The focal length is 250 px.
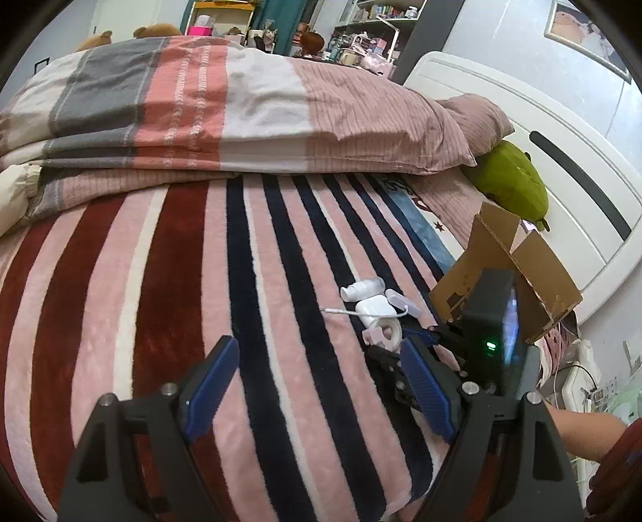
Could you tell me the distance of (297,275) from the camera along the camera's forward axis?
309 mm

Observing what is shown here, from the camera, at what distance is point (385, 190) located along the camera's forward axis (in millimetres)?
577

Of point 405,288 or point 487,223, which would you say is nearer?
point 487,223

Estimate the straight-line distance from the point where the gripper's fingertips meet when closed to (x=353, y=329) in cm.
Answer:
15.9

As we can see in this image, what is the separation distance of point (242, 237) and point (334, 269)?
136 millimetres

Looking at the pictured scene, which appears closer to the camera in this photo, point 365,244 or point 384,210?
point 365,244

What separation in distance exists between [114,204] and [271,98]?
0.328 m

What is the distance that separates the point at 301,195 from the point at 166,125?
0.283 m

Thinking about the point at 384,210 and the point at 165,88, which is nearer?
the point at 165,88

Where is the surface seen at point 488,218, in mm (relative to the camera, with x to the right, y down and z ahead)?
(235, -74, 277)

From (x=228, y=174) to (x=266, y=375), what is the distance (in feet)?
1.165

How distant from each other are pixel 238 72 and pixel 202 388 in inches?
20.05

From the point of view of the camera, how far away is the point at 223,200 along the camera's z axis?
1.202 feet

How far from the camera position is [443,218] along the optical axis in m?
0.547

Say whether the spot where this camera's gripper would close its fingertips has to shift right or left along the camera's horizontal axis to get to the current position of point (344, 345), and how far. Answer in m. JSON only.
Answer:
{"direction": "right", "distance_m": 0.027}

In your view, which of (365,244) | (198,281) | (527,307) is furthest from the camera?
(365,244)

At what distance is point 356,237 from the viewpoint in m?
0.405

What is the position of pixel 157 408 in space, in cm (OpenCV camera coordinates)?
(-5.1, 4.3, 5.7)

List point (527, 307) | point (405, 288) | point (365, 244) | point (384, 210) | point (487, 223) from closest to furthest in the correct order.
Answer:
point (527, 307), point (487, 223), point (405, 288), point (365, 244), point (384, 210)

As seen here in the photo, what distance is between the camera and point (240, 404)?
186mm

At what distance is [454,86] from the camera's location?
814 millimetres

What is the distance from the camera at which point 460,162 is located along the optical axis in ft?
1.573

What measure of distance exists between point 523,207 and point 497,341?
2.260 feet

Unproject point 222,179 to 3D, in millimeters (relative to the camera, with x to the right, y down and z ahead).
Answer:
(-179, -170, 407)

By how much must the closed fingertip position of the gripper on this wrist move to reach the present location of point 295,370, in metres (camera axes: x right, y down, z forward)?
(-0.023, 0.062, 0.096)

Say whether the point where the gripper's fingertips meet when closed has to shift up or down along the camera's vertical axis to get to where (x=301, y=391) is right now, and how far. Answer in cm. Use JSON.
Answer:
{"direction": "down", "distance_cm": 7.8}

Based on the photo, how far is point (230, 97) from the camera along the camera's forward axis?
1.110 feet
